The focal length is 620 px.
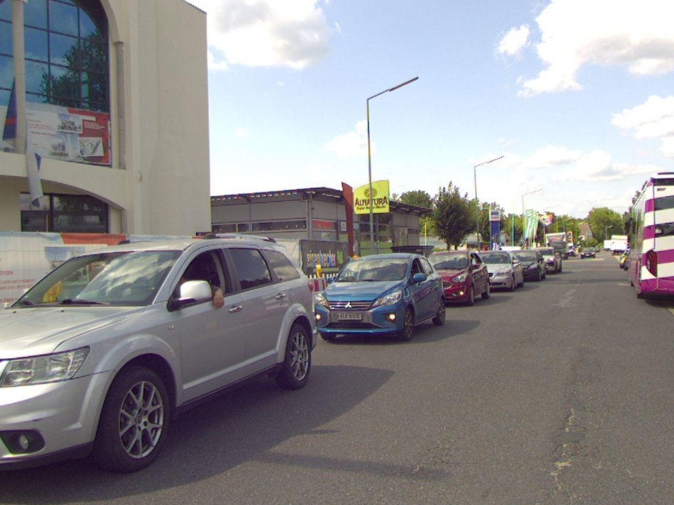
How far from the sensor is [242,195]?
1428 inches

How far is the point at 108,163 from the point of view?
836 inches

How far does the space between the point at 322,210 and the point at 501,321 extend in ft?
82.7

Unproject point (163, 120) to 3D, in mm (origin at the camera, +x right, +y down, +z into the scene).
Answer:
(-6837, -4957, 23755)

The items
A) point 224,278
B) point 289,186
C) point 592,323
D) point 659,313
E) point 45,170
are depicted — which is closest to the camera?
point 224,278

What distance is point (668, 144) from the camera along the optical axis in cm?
5086

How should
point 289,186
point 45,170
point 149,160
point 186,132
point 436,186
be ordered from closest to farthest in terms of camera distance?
point 45,170 < point 149,160 < point 186,132 < point 289,186 < point 436,186

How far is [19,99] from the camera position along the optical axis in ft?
62.5

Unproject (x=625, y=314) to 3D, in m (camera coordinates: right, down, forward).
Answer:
(5.89, 1.22, 13.44)

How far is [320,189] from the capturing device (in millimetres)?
36550

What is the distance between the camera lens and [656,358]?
8447mm

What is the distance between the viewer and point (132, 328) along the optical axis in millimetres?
4388

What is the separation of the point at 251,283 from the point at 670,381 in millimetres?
4673

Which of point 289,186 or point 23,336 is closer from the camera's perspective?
point 23,336

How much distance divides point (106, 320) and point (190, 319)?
958 millimetres

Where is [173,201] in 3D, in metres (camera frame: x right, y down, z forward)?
(-6.33, -1.88, 23.39)

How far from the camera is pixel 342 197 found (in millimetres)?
34732

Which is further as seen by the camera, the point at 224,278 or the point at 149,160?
the point at 149,160

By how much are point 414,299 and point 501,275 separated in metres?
11.9

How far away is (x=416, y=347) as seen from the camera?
934cm

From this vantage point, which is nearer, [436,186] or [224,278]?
[224,278]

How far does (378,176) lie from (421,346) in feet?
82.4

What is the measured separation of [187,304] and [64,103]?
17.8 metres
